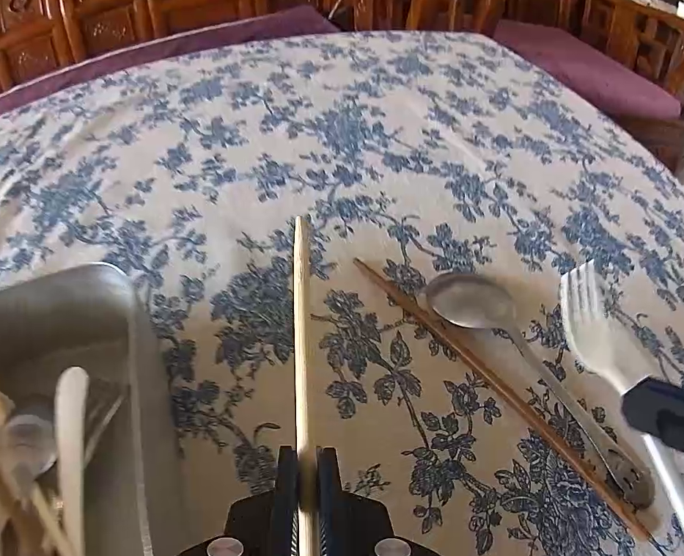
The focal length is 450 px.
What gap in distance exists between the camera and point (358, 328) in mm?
223

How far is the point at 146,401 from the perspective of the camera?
14.3 cm

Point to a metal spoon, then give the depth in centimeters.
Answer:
(478,302), 23.1 centimeters

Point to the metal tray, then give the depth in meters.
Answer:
[30, 297], 0.173 meters

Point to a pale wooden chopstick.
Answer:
(301, 321)

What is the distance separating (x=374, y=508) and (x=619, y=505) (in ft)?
0.48

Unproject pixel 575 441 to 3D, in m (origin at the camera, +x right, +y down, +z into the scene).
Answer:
(0.112, 0.072, 0.182)

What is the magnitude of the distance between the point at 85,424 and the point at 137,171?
0.719 ft

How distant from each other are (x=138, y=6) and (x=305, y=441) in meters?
1.22

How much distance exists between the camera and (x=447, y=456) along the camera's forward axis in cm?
17.7

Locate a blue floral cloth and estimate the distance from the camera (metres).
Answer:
(381, 144), 0.347 metres

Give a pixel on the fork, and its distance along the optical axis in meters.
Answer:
[594,328], 0.176 meters

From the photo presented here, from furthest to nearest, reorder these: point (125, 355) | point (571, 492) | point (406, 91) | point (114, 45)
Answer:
point (114, 45) → point (406, 91) → point (125, 355) → point (571, 492)

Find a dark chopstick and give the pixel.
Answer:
(503, 389)

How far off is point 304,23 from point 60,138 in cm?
76.6

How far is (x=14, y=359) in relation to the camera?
185 millimetres

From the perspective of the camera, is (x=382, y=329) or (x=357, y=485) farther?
(x=382, y=329)

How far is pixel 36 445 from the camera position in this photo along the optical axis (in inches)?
5.75

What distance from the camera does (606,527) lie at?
152 millimetres

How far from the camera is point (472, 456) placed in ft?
0.58

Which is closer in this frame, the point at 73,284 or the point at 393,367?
the point at 73,284

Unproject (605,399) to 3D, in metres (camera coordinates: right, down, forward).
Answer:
(0.137, 0.056, 0.198)

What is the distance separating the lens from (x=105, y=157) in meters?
0.34
